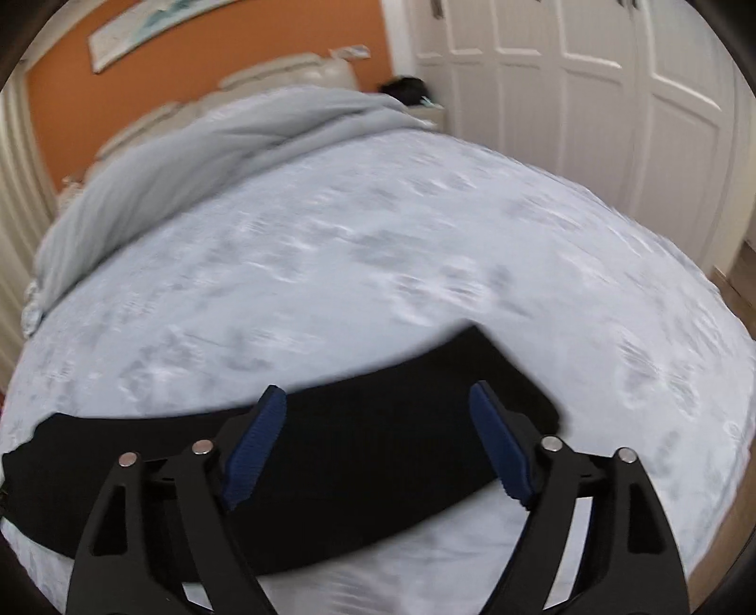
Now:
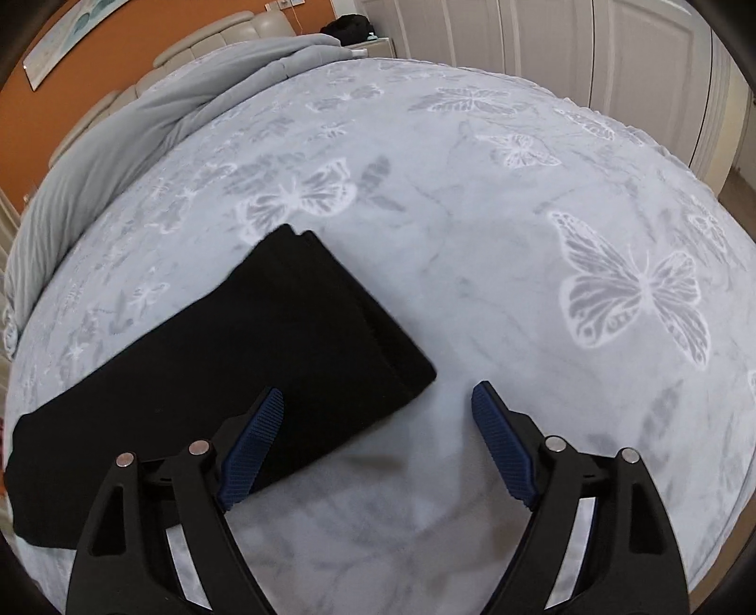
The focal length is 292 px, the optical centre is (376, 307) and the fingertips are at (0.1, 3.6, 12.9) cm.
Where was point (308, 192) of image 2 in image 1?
[445, 284]
